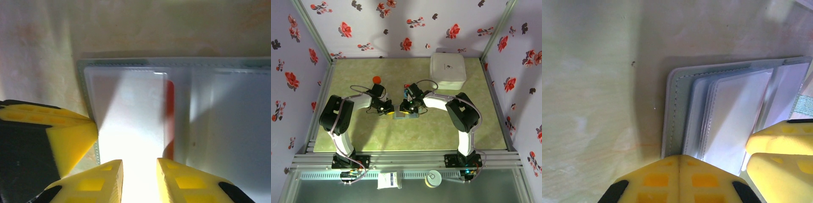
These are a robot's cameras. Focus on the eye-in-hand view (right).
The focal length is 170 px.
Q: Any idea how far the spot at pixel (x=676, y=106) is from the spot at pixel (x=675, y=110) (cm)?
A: 0.2 centimetres
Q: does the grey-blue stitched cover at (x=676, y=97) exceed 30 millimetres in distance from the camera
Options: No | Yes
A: Yes
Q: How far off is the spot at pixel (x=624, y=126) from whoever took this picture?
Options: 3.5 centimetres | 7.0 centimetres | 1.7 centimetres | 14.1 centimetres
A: 7.0 centimetres
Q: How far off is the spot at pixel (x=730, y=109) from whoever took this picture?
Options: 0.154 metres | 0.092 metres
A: 0.092 metres
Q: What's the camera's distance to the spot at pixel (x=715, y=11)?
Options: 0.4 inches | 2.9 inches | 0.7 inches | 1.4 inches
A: 2.9 inches
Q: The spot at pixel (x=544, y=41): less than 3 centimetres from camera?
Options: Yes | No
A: No
